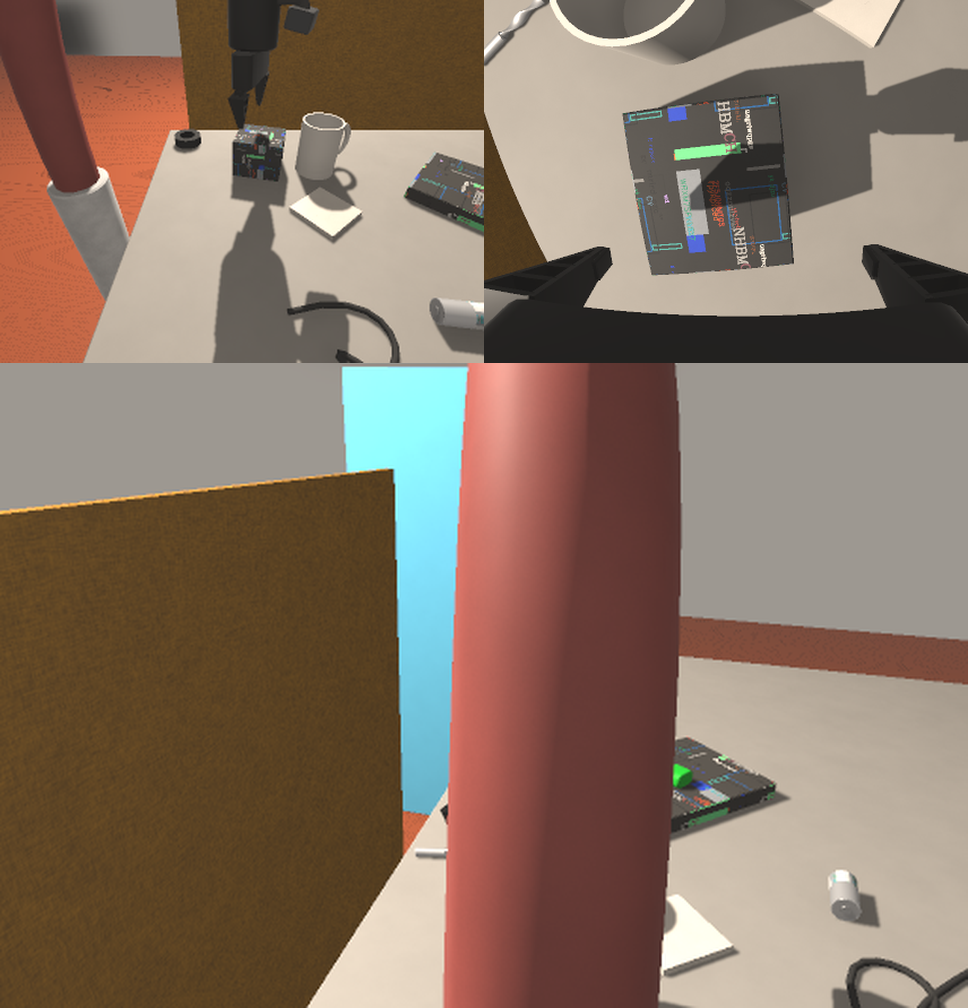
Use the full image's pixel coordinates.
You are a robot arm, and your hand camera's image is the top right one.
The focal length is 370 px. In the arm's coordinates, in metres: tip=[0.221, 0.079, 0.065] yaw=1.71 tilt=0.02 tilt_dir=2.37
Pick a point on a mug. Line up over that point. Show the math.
Mug: pixel (639, 3)
Going straight down, the gripper lands at: (737, 224)
Gap right in the image ≈ -0.063 m
Gap up in the image ≈ 0.124 m
Image right, in the arm's axes = (cos(yaw), sin(yaw)) = (cos(1.71), sin(1.71)) = (-0.139, 0.990)
Image up, in the arm's axes = (-sin(yaw), cos(yaw)) = (-0.990, -0.139)
Move = gap right × image right + gap up × image up = -0.063 × (-0.139, 0.990) + 0.124 × (-0.990, -0.139) = (-0.114, -0.080) m
Goal = tip + move = (0.221, 0.079) + (-0.114, -0.080) = (0.107, -0.001) m
Length of the move = √((-0.114)² + (-0.080)²) = 0.139 m
Lined up before moving (within 0.02 m)? 0.139 ≥ 0.02, so no
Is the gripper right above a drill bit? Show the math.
Drill bit: pixel (505, 34)
Going straight down, the gripper lands at: (737, 224)
Gap right in the image ≈ -0.170 m
Gap up in the image ≈ 0.117 m
Image right, in the arm's axes = (cos(yaw), sin(yaw)) = (cos(1.71), sin(1.71)) = (-0.139, 0.990)
Image up, in the arm's axes = (-sin(yaw), cos(yaw)) = (-0.990, -0.139)
Move = gap right × image right + gap up × image up = -0.170 × (-0.139, 0.990) + 0.117 × (-0.990, -0.139) = (-0.092, -0.185) m
Goal = tip + move = (0.221, 0.079) + (-0.092, -0.185) = (0.129, -0.106) m
Length of the move = √((-0.092)² + (-0.185)²) = 0.207 m
Lined up (within 0.02 m)? 0.207 ≥ 0.02, so no
